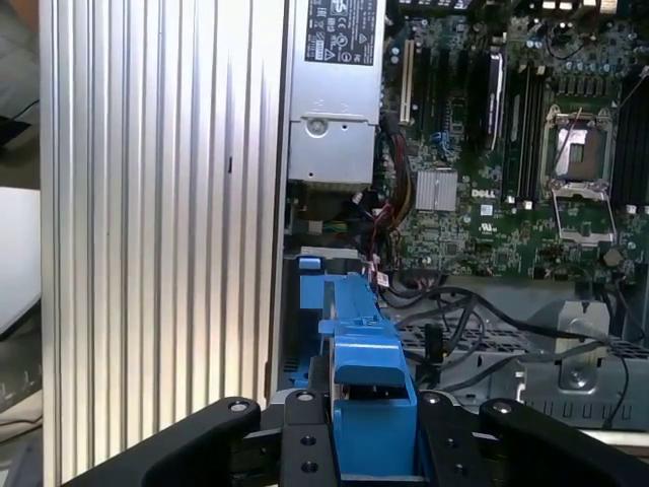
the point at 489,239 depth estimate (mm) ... 454
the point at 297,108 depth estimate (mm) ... 298
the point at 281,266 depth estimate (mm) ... 306
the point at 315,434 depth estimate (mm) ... 97
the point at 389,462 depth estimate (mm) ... 109
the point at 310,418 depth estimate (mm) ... 105
